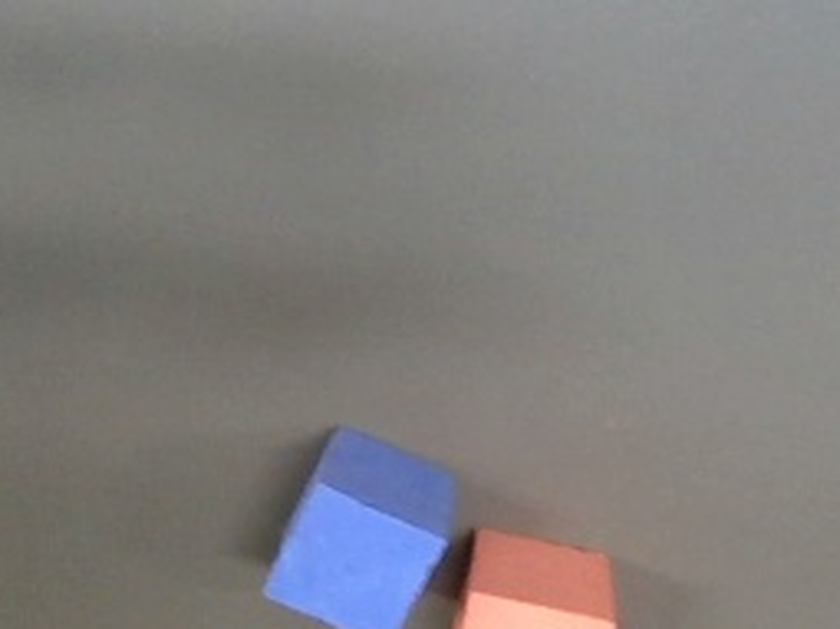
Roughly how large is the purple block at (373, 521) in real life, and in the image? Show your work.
Physical size ≈ 8.0 cm
Edges: (326, 622), (407, 452)
Size in the image = √((407 − 326)² + (622 − 452)²) = 188 px
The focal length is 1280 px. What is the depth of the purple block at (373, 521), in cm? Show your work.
Depth = focal length × physical size / size in the image = 1280 × 8.0 / 188 = 54.5 cm
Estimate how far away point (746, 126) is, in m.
0.538
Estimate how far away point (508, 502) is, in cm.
58.1
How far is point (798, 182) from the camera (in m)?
0.543
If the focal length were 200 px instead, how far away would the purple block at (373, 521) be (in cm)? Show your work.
Depth = focal length × physical size / size in the image = 200 × 8.0 / 188 = 8.5 cm
